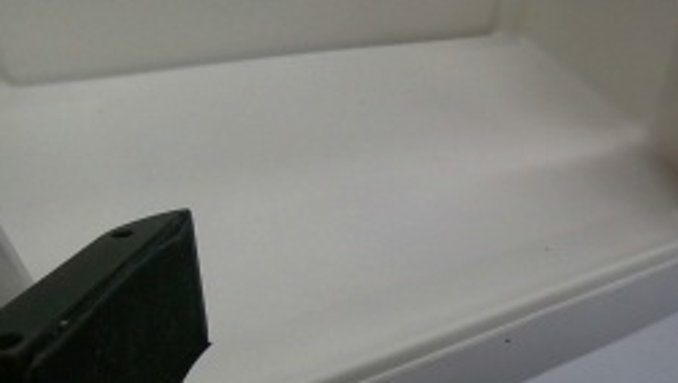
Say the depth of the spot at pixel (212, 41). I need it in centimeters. 29.1 centimetres
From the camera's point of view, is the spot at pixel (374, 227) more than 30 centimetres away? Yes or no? No
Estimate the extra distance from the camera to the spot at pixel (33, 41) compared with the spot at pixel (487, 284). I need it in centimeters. 6.9 centimetres
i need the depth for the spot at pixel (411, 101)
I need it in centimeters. 28.0 centimetres
